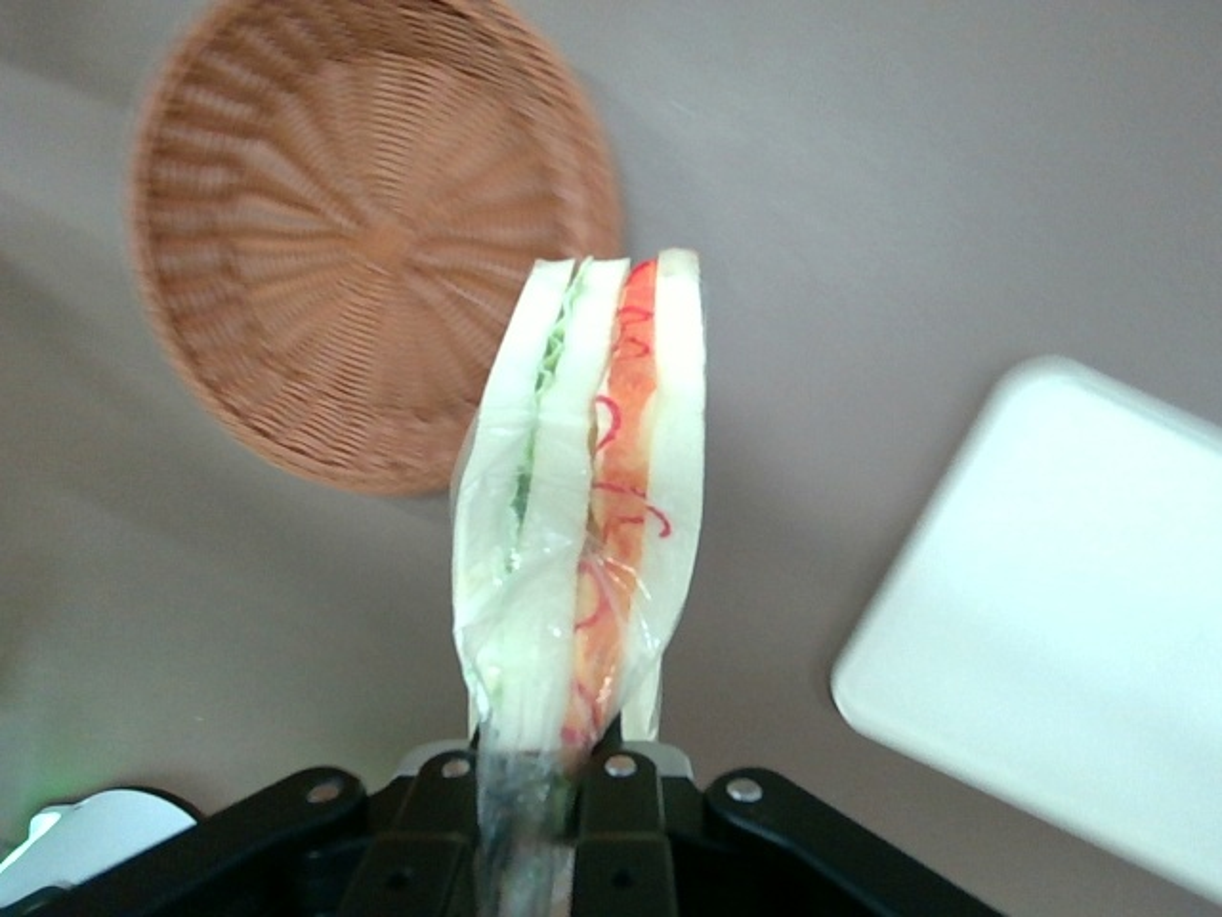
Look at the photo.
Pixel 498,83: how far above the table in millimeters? 21
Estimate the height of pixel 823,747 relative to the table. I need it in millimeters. 0
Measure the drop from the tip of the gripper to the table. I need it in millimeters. 324
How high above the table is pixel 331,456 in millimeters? 44
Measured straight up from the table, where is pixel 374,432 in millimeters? 22
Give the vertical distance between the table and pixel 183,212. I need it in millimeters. 34
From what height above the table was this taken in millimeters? 468
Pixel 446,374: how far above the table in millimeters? 17
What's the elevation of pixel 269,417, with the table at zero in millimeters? 41
